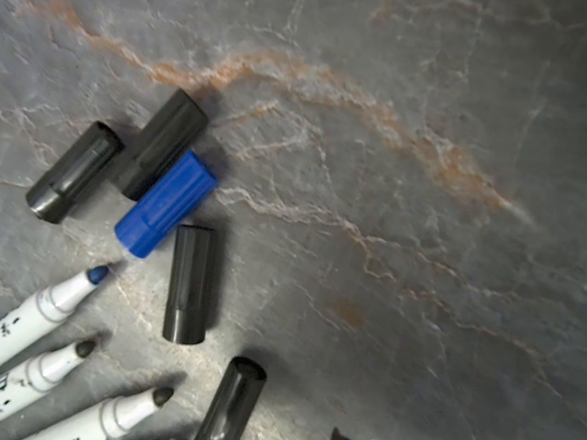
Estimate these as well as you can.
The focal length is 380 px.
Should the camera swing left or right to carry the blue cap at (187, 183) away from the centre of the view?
Right.
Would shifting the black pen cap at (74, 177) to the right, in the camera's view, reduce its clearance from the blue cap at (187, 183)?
Yes.
